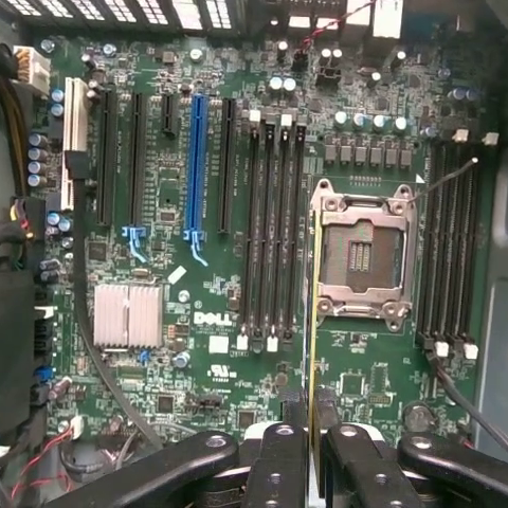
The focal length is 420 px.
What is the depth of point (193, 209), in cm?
28.2
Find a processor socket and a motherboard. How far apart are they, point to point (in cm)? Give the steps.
Processor socket: at (365, 277), depth ≈ 29.1 cm
Motherboard: at (269, 258), depth ≈ 29.1 cm
Offset in the image plane ≈ 6.8 cm
Depth offset = 29.1 - 29.1 = 0.0 cm
Distance = √(offset in the image plane² + depth offset²) = √(6.8² + 0.0²) = 6.8 cm
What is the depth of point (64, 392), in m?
0.295
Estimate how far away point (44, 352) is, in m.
0.291
